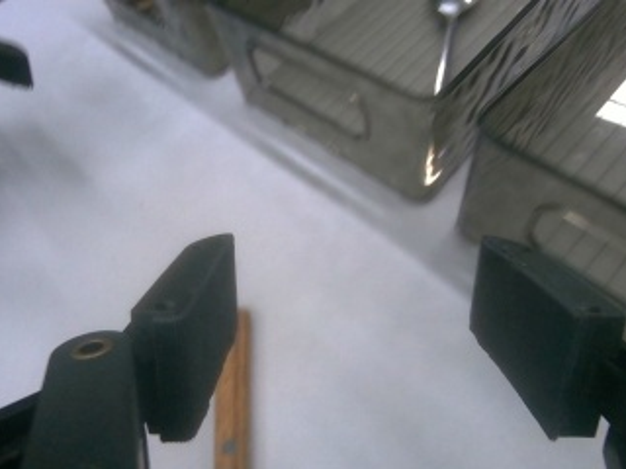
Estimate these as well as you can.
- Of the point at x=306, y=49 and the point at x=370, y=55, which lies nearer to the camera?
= point at x=306, y=49
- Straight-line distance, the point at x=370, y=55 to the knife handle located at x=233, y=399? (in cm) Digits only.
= 23.5
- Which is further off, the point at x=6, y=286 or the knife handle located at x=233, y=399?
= point at x=6, y=286
